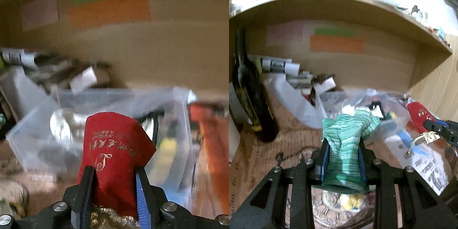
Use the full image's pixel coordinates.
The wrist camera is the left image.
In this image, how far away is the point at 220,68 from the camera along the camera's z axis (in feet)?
1.113

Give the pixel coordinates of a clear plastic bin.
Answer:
(47, 139)

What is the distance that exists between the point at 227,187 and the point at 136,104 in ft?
0.767

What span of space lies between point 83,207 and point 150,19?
0.382 metres

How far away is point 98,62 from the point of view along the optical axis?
0.446m

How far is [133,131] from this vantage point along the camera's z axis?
0.131 metres

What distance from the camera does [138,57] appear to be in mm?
408

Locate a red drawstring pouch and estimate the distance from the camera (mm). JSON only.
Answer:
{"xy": [115, 151], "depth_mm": 116}

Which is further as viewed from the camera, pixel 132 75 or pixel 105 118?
pixel 132 75

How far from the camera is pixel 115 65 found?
17.33 inches

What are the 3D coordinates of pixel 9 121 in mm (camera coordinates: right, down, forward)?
(-258, 14, 394)

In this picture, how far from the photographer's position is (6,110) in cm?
38.6

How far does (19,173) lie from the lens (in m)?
0.281

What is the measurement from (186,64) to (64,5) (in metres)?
0.338

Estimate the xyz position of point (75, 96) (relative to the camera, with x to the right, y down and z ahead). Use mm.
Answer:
(-80, -37, 369)

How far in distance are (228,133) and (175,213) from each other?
30.2 centimetres

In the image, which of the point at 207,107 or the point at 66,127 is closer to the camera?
the point at 66,127

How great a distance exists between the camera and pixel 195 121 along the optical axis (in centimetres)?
35.4

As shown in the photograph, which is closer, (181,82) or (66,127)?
(66,127)
